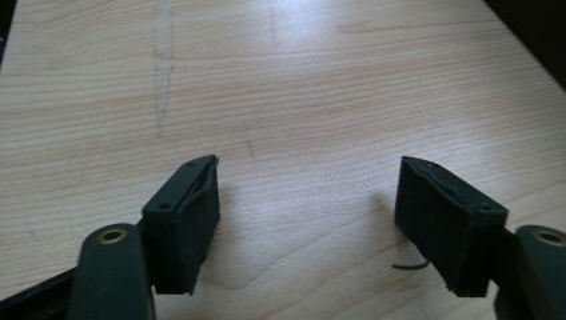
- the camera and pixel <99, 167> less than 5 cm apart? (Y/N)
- N
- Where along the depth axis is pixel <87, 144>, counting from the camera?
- 11.7 cm
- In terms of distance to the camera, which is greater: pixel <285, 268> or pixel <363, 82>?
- pixel <363, 82>
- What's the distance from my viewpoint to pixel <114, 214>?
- 10.5 cm
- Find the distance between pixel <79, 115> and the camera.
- 12.3 cm
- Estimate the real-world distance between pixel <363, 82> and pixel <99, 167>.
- 11.7 cm
